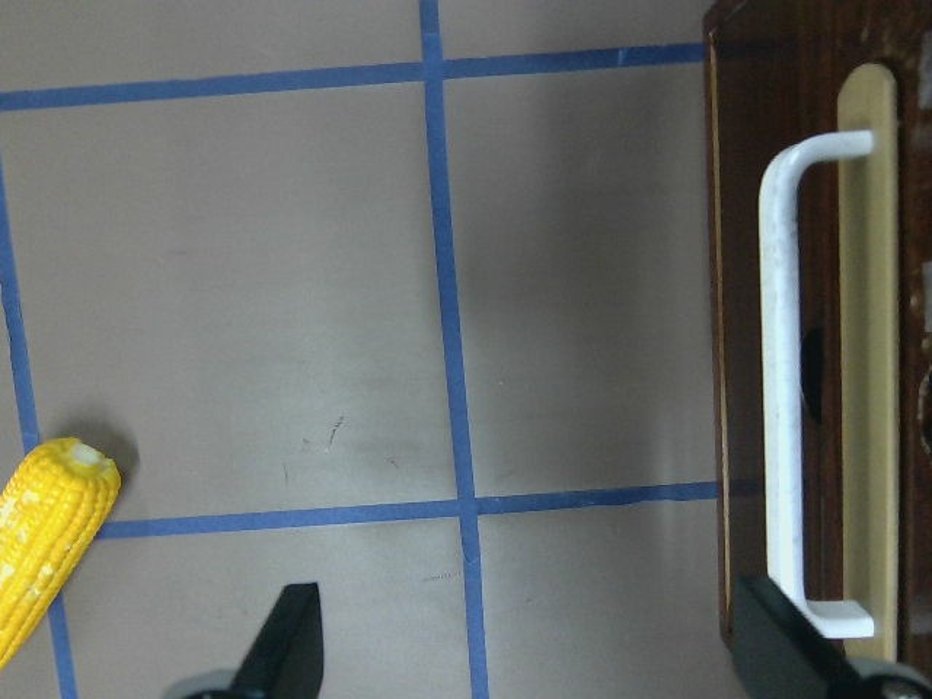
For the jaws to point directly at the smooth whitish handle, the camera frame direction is down.
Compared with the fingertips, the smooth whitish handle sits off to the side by 10.9 centimetres right.
